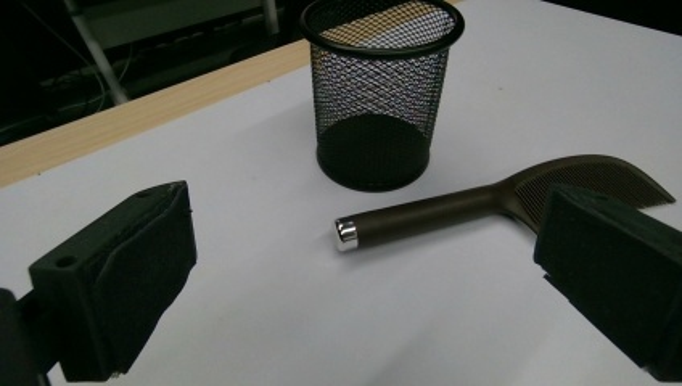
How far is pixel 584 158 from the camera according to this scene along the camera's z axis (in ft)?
0.793

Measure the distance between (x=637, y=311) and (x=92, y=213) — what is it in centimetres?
27.3

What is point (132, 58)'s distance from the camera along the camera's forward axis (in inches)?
63.81

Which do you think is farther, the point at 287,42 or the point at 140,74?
the point at 140,74

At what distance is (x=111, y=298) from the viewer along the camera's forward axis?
0.201 ft

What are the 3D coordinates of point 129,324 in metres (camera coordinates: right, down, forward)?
(-0.040, 0.025, 0.066)

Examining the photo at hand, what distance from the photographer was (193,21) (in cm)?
143.7

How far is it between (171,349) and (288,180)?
124 millimetres

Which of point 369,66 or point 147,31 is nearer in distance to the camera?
point 369,66

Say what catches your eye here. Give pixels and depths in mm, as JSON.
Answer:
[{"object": "comb", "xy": [483, 200], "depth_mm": 211}]

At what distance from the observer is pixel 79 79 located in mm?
1516

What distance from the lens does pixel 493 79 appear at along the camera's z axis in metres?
0.333

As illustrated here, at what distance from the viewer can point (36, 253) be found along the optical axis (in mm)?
207

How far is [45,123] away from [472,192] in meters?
1.696

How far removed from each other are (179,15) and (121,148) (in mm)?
1397

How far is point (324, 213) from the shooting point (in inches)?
8.84

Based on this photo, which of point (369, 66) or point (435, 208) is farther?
point (435, 208)

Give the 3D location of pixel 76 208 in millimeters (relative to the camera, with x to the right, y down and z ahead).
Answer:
(-177, 10, 231)
